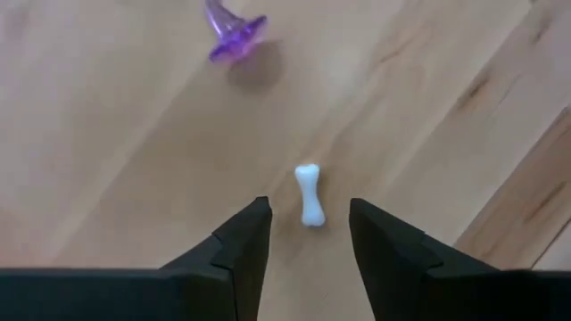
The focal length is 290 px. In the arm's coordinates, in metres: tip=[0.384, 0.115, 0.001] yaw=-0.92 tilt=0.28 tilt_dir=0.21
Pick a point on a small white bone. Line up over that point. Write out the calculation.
Small white bone: at (309, 195)
Where the gripper would land: (309, 207)
Error right in the picture ≈ 0.000 m
Error up in the picture ≈ 0.005 m
Picture right, in the arm's axes = (cos(yaw), sin(yaw)) = (cos(-0.92), sin(-0.92)) = (0.606, -0.796)
Picture up, in the arm's axes = (-sin(yaw), cos(yaw)) = (0.796, 0.606)
Move = error right × picture right + error up × picture up = 0.000 × (0.606, -0.796) + 0.005 × (0.796, 0.606) = (0.004, 0.003) m
New position = tip + move = (0.384, 0.115) + (0.004, 0.003) = (0.388, 0.118) m
Length of the move = √(0.004² + 0.003²) = 0.005 m
Lined up before moving (within 0.02 m)? 0.005 < 0.02, so yes
